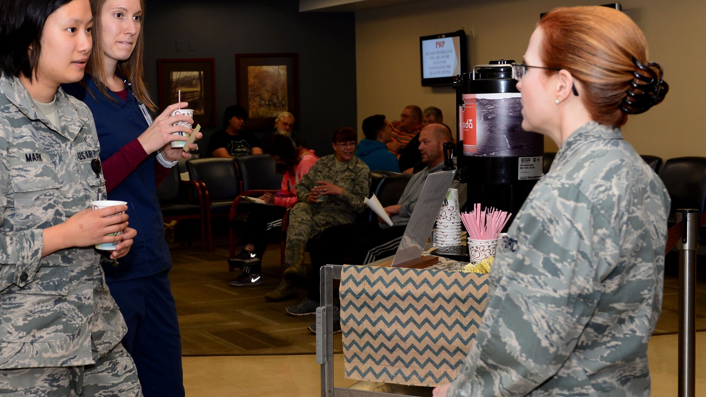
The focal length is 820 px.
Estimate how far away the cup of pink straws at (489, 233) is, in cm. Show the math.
Opposite edges: (478, 203), (478, 262)
Actual span ≈ 17.5 cm
Span in the image = 262 - 203 = 59 px
Distance from the camera = focal length · actual span / span in the image = 820 · 17.5 / 59 = 243.2 cm
